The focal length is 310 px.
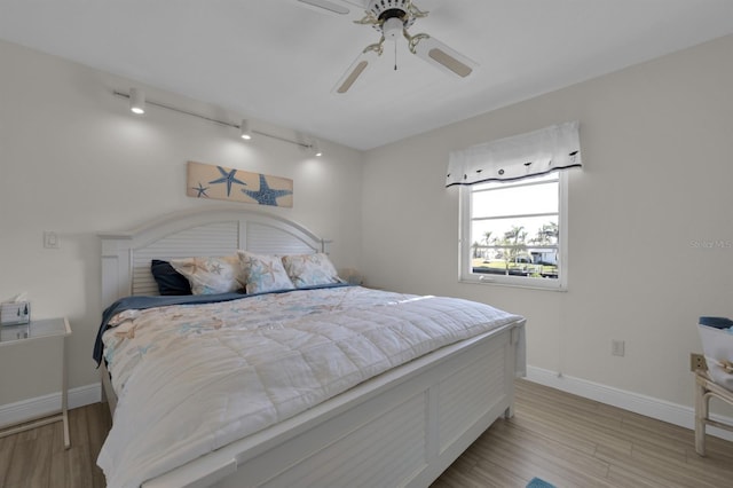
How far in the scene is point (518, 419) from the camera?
2.07 meters

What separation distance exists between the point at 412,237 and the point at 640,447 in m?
2.43

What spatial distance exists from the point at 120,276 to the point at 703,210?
4.04 metres

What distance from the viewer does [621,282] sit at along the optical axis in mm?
2277

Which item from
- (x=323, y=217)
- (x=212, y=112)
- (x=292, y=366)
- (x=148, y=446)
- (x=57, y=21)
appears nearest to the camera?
(x=148, y=446)

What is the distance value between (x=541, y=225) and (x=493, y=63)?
137 centimetres

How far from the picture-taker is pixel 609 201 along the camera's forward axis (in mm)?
2324

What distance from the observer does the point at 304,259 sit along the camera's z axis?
9.73 ft

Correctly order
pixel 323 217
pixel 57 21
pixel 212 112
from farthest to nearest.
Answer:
pixel 323 217 → pixel 212 112 → pixel 57 21

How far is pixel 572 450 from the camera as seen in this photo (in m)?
1.75

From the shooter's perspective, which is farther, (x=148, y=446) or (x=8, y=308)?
(x=8, y=308)

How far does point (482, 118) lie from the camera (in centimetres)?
302

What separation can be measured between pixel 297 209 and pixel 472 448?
8.89 feet

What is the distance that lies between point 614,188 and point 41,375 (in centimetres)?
424

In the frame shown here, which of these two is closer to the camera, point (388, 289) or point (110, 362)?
point (110, 362)

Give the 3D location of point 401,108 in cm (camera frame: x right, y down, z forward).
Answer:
(33, -127, 292)

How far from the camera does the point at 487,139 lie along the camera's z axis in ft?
9.80

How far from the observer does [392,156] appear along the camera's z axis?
3.84 metres

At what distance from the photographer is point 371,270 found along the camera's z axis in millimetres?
4039

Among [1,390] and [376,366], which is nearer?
[376,366]

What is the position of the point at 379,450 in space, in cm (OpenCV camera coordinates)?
(5, 77, 116)

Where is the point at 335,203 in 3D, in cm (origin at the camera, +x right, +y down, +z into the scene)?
(-39, -51, 389)

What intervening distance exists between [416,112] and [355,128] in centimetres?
74
